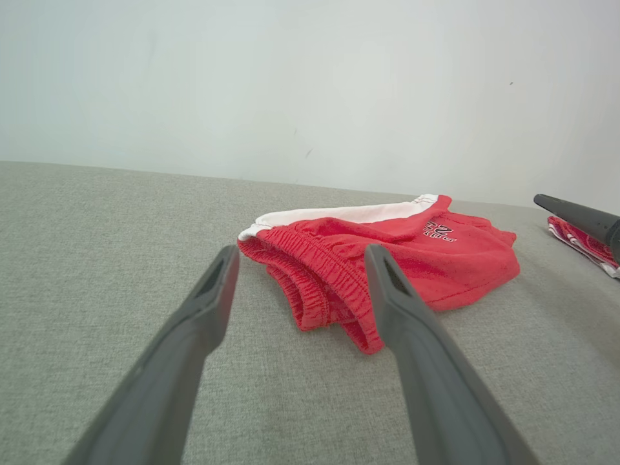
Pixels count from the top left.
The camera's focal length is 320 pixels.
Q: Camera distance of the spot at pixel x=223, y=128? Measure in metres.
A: Roughly 0.499 m.
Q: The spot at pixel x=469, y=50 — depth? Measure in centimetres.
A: Roughly 52.7 cm.
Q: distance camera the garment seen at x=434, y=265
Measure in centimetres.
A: Roughly 23.9 cm.
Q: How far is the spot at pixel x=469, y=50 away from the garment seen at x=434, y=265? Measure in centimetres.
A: Roughly 47.5 cm.
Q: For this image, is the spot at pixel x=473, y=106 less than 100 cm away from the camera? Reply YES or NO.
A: YES.
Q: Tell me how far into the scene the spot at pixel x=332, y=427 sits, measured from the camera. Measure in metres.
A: Roughly 0.166 m.
